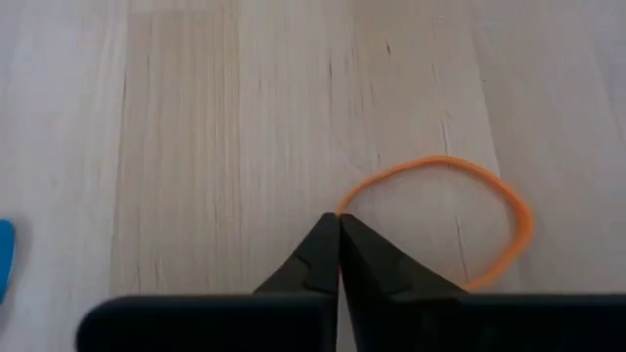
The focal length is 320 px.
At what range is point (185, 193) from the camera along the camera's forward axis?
11.1cm

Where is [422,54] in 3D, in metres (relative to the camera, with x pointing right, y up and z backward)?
(0.042, 0.045, -0.120)

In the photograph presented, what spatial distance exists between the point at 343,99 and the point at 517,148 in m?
0.06

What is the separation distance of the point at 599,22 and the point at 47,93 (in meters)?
0.21

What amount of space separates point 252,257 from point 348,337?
4.0 centimetres

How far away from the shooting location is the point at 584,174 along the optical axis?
109 millimetres

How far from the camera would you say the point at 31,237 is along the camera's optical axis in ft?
0.36

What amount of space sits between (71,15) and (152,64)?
4.1 centimetres

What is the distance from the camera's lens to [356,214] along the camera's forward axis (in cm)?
10.8

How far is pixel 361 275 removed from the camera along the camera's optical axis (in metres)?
0.08

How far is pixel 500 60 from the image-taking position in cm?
11.9

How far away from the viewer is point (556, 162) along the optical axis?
0.11m

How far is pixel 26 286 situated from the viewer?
0.11 metres

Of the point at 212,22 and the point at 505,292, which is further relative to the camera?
the point at 212,22

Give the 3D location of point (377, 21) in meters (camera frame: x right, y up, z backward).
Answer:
(0.025, 0.060, -0.123)

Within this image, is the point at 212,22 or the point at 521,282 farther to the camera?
the point at 212,22

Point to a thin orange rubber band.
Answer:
(489, 196)
